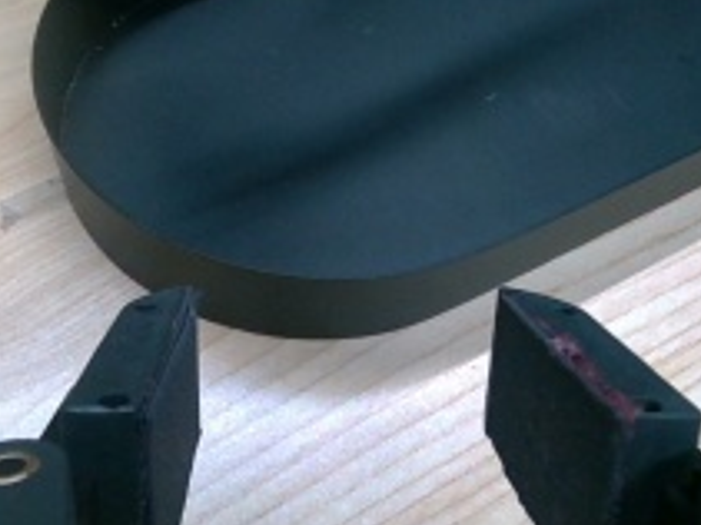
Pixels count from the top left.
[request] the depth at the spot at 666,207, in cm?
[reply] 22.5 centimetres
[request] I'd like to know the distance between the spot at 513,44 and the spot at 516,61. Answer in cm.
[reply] 0.8 centimetres
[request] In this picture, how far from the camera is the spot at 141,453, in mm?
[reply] 71 millimetres
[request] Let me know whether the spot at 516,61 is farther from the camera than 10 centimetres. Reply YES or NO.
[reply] YES
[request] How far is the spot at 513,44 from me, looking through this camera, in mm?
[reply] 254 millimetres
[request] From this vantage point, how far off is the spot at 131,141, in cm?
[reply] 21.0 centimetres
